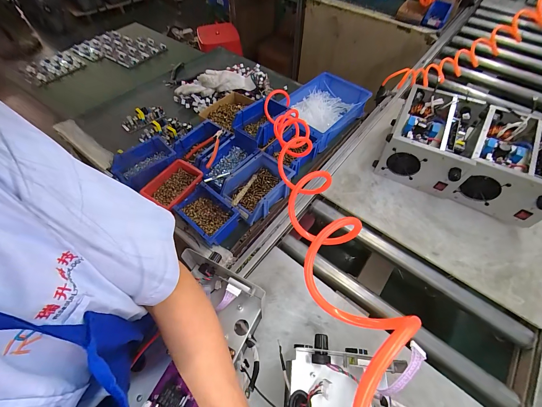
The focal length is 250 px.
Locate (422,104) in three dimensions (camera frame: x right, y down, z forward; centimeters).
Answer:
(46.9, -30.6, 76.9)

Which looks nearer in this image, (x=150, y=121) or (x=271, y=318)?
(x=271, y=318)

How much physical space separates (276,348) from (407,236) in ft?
1.470

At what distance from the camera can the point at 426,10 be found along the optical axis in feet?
4.068

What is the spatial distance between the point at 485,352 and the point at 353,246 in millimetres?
672

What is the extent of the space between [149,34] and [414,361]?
5.878ft

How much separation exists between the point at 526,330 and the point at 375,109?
30.93 inches

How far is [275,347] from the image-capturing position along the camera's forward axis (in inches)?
20.92

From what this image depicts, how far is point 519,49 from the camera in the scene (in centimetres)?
112.9

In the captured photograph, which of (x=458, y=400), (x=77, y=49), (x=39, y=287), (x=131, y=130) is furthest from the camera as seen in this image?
(x=77, y=49)

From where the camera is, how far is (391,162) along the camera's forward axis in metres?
0.725

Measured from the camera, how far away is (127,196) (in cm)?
28.8

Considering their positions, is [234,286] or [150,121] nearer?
[234,286]

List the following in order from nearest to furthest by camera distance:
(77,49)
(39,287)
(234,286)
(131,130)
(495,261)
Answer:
(39,287) < (234,286) < (495,261) < (131,130) < (77,49)

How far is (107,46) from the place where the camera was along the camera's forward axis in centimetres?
130.1

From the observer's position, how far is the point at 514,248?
65.5 centimetres

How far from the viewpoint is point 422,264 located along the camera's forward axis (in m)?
0.642

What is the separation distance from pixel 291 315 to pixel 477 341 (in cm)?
103.3

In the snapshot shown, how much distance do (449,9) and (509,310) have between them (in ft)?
4.694

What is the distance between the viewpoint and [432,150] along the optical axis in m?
0.640

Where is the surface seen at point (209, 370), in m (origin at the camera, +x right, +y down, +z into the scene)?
(-0.072, 0.196, 0.292)

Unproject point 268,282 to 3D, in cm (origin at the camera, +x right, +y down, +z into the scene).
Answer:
(-0.6, 19.2, 60.6)

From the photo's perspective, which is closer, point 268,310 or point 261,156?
point 268,310
